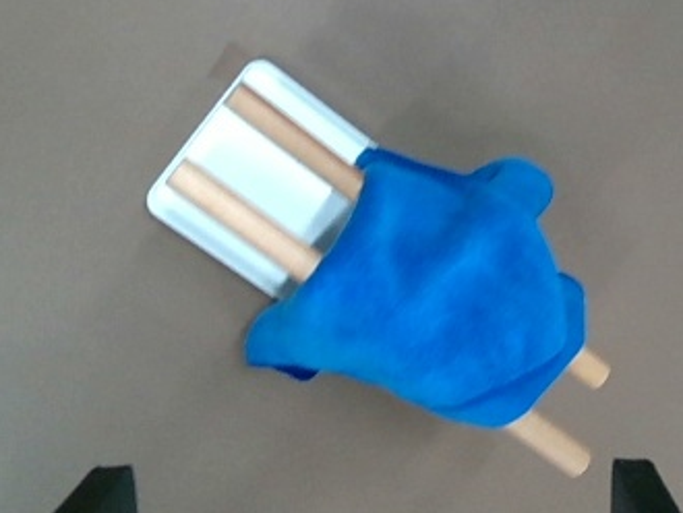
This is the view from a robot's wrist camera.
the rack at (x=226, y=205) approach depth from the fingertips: 166 millimetres
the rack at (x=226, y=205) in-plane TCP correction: 72 millimetres to the left, 35 millimetres up
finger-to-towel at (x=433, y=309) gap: 187 millimetres
